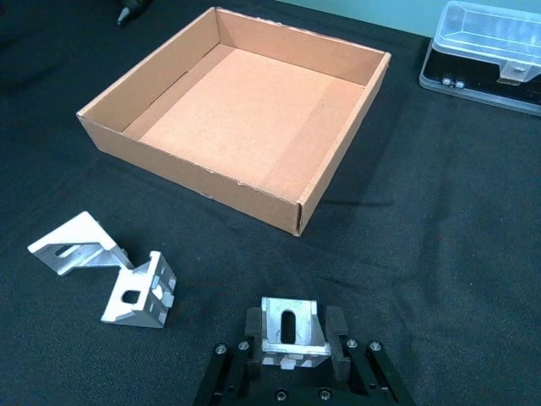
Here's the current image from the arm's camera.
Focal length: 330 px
Question: How far away does the point at <16, 314> sit from the point where this was shot?
Answer: 8.4 in

Question: What's the distance to the point at <45, 60> from the camera position?
Answer: 14.9 in

Question: How far would I have to move to get from the point at <42, 185> to the point at <200, 13> in a straight line?
Answer: 12.1 in

